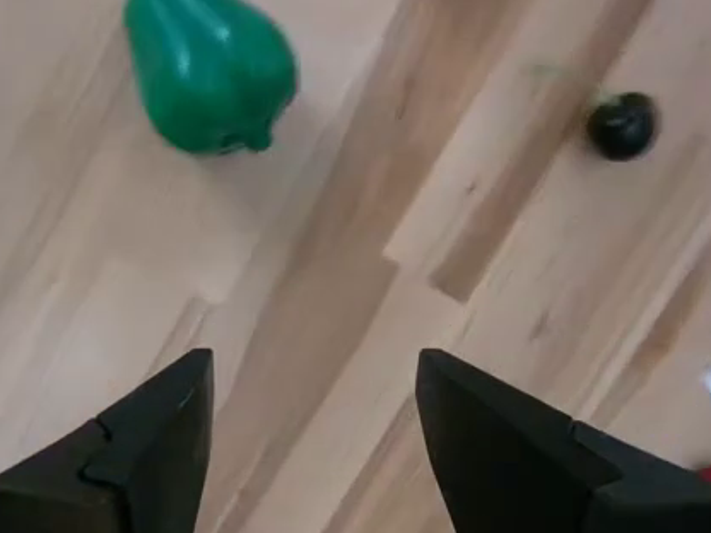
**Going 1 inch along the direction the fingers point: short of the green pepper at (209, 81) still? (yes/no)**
Yes

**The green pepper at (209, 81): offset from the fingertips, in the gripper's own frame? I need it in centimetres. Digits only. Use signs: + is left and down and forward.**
(2.8, -5.5, 6.5)

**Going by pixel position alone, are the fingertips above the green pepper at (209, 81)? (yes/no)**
No

